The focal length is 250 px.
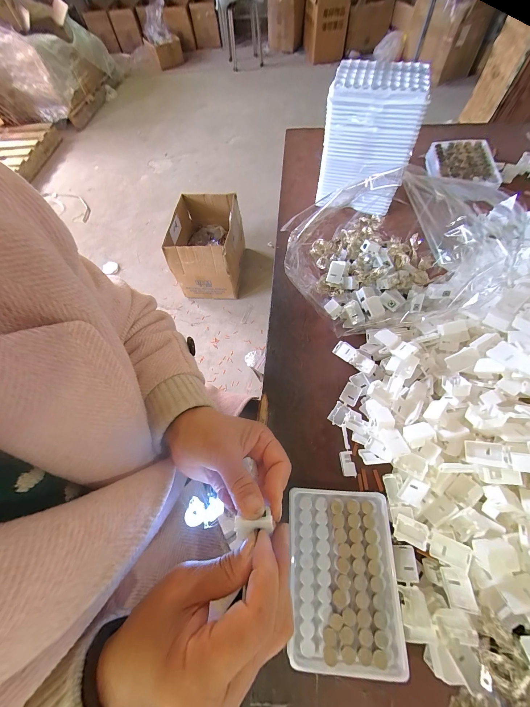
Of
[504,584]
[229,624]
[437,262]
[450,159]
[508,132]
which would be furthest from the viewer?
[508,132]

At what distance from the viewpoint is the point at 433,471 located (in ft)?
0.775

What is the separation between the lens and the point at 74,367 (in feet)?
0.613

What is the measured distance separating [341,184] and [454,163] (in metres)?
0.223

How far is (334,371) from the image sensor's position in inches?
13.13

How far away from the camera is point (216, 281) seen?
1161mm

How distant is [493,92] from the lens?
3.204ft

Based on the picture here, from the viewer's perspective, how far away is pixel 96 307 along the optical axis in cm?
20.5

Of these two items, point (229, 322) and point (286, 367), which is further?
point (229, 322)

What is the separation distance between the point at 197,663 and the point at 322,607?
144mm

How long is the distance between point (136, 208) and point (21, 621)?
1950 millimetres

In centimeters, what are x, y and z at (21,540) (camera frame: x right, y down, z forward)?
(-12.7, 9.8, 13.2)

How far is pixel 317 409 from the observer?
0.315m

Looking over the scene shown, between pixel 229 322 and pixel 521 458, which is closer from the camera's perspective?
pixel 521 458

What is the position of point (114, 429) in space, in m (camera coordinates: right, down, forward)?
(-0.121, 0.061, 0.204)

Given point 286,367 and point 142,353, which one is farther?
point 286,367

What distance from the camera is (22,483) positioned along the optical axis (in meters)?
0.166

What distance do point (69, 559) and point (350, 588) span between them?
22.5 cm

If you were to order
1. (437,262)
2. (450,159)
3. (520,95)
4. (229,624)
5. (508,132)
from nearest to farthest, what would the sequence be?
(229,624)
(437,262)
(450,159)
(508,132)
(520,95)

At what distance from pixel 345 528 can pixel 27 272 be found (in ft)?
1.096

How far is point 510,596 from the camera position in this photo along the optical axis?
0.630 ft

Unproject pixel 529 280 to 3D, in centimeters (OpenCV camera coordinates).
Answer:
(30.8, -8.5, 29.6)

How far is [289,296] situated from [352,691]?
16.46 inches
